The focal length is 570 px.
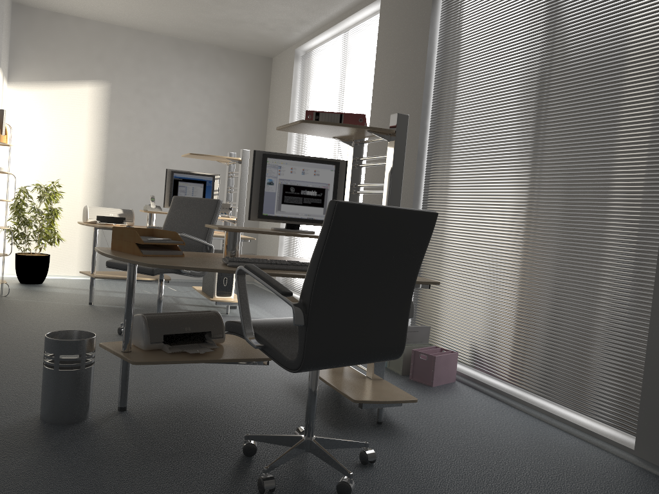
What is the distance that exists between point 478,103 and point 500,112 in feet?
0.77

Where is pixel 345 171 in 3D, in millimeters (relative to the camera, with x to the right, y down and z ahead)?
(87, -418, 3157)

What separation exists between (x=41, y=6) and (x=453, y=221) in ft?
17.0

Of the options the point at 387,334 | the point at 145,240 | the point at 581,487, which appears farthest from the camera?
the point at 145,240

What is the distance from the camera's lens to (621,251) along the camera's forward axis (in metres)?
2.80

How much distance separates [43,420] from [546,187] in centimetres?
282

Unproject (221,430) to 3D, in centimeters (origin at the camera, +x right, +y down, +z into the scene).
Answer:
(-48, 82, 254)

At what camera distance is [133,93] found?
6.80 meters

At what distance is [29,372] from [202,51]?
16.6ft

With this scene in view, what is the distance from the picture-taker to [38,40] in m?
6.33

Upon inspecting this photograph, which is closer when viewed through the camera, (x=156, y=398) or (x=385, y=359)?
(x=385, y=359)

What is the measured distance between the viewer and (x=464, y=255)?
153 inches

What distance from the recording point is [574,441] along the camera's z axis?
2796 mm

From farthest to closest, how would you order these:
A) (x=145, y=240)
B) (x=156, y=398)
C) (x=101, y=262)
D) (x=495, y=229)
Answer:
(x=101, y=262) > (x=495, y=229) > (x=156, y=398) > (x=145, y=240)

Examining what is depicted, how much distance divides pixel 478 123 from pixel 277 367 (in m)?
2.09

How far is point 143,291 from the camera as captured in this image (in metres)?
6.22

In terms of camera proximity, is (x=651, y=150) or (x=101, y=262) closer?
(x=651, y=150)

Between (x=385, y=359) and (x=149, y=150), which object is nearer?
(x=385, y=359)

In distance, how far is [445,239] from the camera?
13.4ft

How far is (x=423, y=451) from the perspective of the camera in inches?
98.9

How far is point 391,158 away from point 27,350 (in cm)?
252

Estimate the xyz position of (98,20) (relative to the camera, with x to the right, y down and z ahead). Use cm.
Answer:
(-266, -260, 656)

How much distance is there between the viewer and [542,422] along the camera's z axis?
304 centimetres
